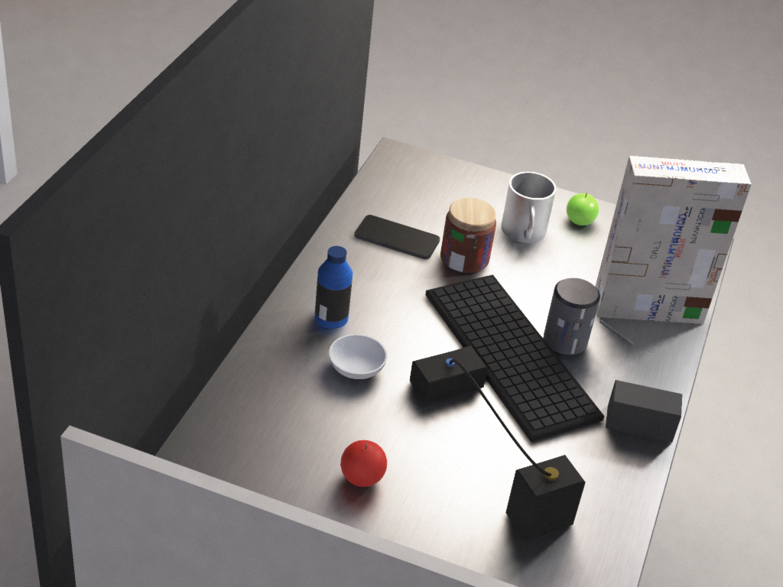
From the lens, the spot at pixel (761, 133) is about 13ft away.
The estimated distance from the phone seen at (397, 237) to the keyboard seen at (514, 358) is 1ft.
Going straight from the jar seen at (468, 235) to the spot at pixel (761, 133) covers 7ft.
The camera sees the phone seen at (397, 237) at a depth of 7ft.
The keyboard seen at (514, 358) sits 7ft from the camera.
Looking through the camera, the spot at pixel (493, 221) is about 7ft away.
